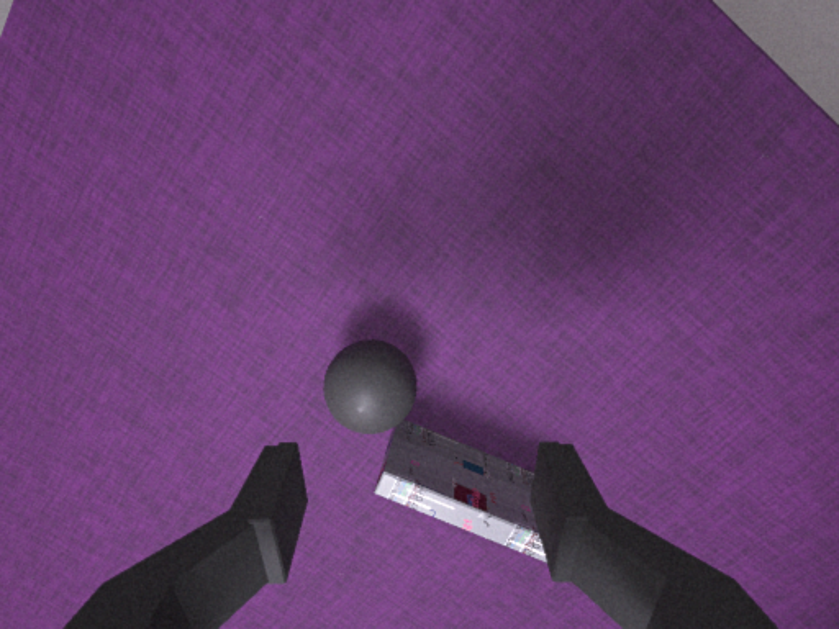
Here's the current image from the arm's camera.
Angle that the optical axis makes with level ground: 71 deg
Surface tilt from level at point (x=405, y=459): 90 deg
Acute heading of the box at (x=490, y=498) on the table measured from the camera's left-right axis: 22 deg
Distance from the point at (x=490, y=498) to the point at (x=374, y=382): 77 mm
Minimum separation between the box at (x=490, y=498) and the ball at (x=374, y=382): 9 mm
